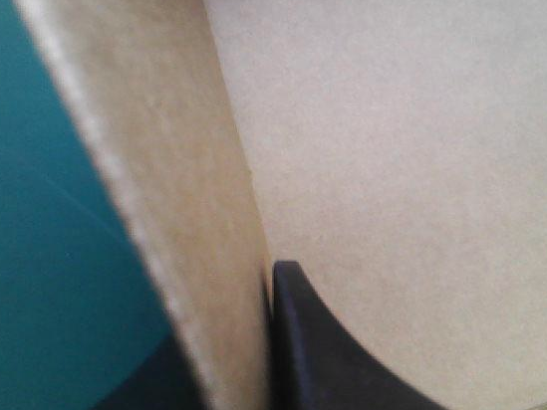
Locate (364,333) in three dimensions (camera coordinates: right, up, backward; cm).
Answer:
(3.5, -5.0, -20.0)

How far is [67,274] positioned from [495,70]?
0.600 feet

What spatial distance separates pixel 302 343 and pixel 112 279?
13.5 cm

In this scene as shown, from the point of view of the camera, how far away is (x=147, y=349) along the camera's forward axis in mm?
203

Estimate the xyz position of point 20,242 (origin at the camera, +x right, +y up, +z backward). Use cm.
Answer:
(-10.2, -1.5, -19.7)

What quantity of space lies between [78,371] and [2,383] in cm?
3.2

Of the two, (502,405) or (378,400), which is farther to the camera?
(502,405)

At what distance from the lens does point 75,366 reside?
20.4cm

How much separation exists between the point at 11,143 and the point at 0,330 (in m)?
0.08

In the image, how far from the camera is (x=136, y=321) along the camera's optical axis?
0.20m

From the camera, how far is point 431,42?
0.18 metres

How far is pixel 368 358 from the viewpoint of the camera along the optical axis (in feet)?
0.26

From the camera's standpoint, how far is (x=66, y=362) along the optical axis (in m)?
0.20

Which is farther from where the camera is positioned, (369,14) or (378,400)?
(369,14)

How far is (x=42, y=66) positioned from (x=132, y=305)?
3.98 inches

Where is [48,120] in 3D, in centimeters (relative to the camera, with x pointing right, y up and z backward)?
(-8.9, 3.3, -19.0)

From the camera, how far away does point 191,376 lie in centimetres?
7.4

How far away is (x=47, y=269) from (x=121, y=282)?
30mm

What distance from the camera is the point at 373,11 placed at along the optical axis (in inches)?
7.09

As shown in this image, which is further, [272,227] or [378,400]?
[272,227]

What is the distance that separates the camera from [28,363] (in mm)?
204
